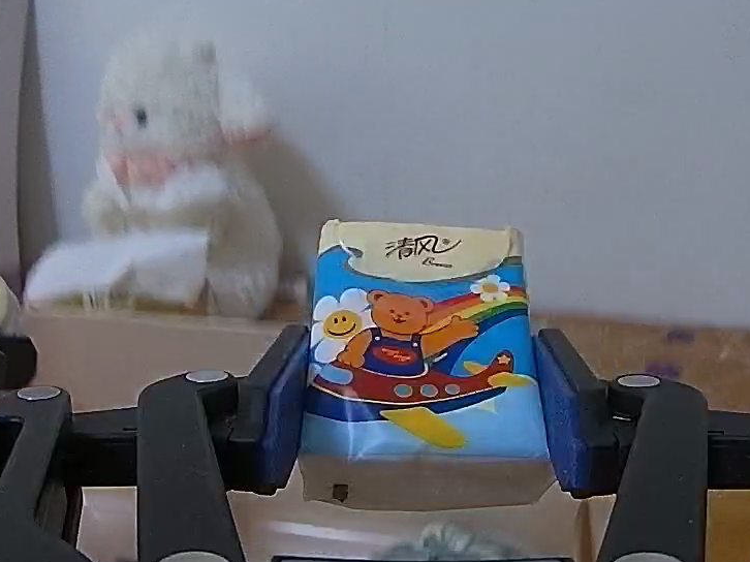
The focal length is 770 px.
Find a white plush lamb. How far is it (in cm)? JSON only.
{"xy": [175, 127], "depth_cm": 54.4}
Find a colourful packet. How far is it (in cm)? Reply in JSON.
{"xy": [422, 402], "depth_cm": 12.2}
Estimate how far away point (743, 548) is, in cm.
33.2
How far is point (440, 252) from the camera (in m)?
0.147
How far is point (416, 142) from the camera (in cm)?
60.9
